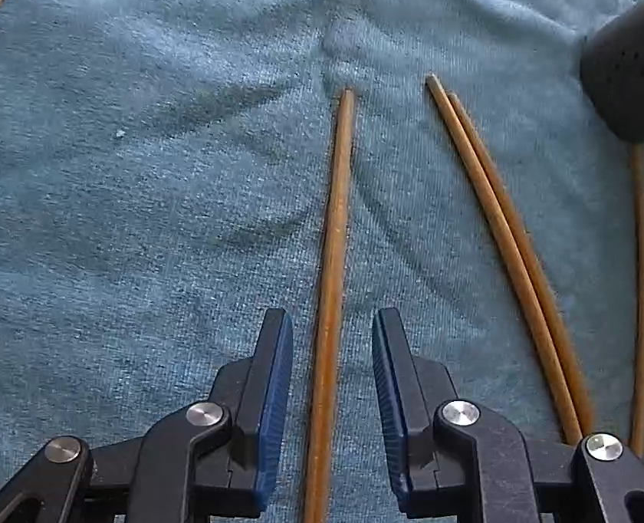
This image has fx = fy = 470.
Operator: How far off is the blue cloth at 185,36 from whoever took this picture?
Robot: 16.7 cm
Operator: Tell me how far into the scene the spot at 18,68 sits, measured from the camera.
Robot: 14.3 cm
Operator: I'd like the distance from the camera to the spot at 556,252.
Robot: 20.1 cm
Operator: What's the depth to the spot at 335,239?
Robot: 16.9 cm
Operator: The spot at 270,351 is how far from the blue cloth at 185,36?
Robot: 13.3 cm
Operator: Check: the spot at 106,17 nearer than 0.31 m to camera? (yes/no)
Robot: yes
